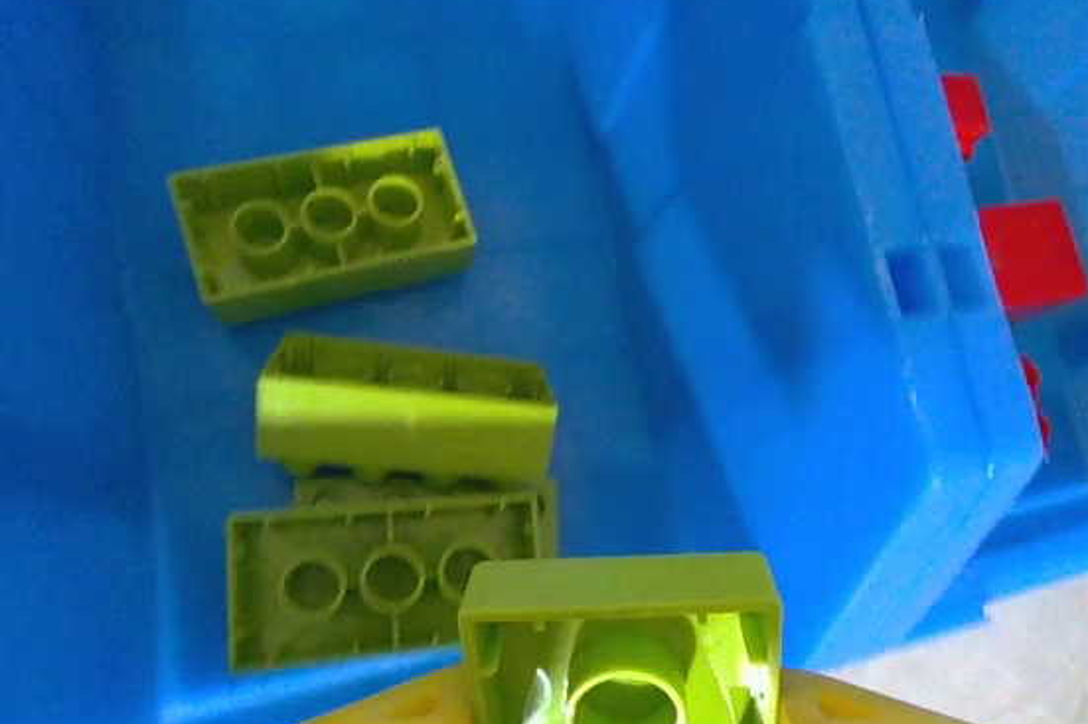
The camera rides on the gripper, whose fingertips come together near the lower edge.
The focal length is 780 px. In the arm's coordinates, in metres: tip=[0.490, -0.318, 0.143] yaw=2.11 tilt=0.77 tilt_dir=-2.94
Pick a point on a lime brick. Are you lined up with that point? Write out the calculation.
Lime brick: pixel (622, 655)
Where the gripper would land if lowered straight down: (627, 711)
Offset right in the image ≈ -0.005 m
Offset up in the image ≈ 0.008 m
Image right, in the arm's axes = (cos(yaw), sin(yaw)) = (cos(2.11), sin(2.11)) = (-0.513, 0.858)
Image up, in the arm's axes = (-sin(yaw), cos(yaw)) = (-0.858, -0.513)
Move = offset right × image right + offset up × image up = -0.005 × (-0.513, 0.858) + 0.008 × (-0.858, -0.513) = (-0.004, -0.008) m
Goal = tip + move = (0.490, -0.318) + (-0.004, -0.008) = (0.486, -0.326) m
Length of the move = √((-0.004)² + (-0.008)²) = 0.009 m
Lined up (within 0.02 m)? 0.009 < 0.02, so yes
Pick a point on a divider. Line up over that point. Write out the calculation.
Divider: pixel (869, 338)
Where the gripper would land if lowered straight down: (627, 711)
Offset right in the image ≈ 0.043 m
Offset up in the image ≈ 0.055 m
Image right, in the arm's axes = (cos(yaw), sin(yaw)) = (cos(2.11), sin(2.11)) = (-0.513, 0.858)
Image up, in the arm's axes = (-sin(yaw), cos(yaw)) = (-0.858, -0.513)
Move = offset right × image right + offset up × image up = 0.043 × (-0.513, 0.858) + 0.055 × (-0.858, -0.513) = (-0.069, 0.009) m
Goal = tip + move = (0.490, -0.318) + (-0.069, 0.009) = (0.421, -0.309) m
Length of the move = √((-0.069)² + 0.009²) = 0.070 m
Lined up before moving (within 0.02 m)? 0.070 ≥ 0.02, so no
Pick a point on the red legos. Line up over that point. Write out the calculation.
Red legos: pixel (1027, 257)
Where the gripper would land if lowered straight down: (627, 711)
Offset right in the image ≈ 0.151 m
Offset up in the image ≈ 0.117 m
Image right, in the arm's axes = (cos(yaw), sin(yaw)) = (cos(2.11), sin(2.11)) = (-0.513, 0.858)
Image up, in the arm's axes = (-sin(yaw), cos(yaw)) = (-0.858, -0.513)
Move = offset right × image right + offset up × image up = 0.151 × (-0.513, 0.858) + 0.117 × (-0.858, -0.513) = (-0.178, 0.070) m
Goal = tip + move = (0.490, -0.318) + (-0.178, 0.070) = (0.312, -0.248) m
Length of the move = √((-0.178)² + 0.070²) = 0.191 m
Lined up before moving (within 0.02 m)? 0.191 ≥ 0.02, so no
